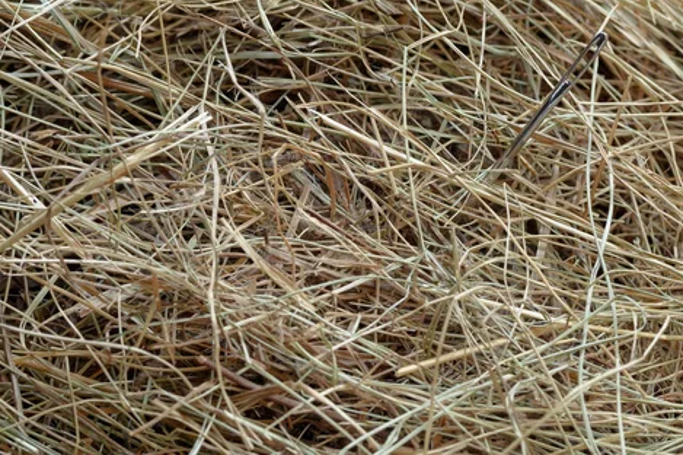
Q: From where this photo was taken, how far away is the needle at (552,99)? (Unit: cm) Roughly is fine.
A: It's about 36 cm away.
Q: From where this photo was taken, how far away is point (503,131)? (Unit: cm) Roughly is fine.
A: It's about 37 cm away.
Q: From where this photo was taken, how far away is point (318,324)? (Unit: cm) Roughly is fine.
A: It's about 33 cm away.
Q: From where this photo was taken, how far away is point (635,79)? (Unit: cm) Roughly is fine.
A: It's about 38 cm away.
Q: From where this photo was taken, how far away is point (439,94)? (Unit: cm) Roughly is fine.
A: It's about 37 cm away.
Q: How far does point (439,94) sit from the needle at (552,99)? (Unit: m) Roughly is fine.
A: About 0.03 m apart.
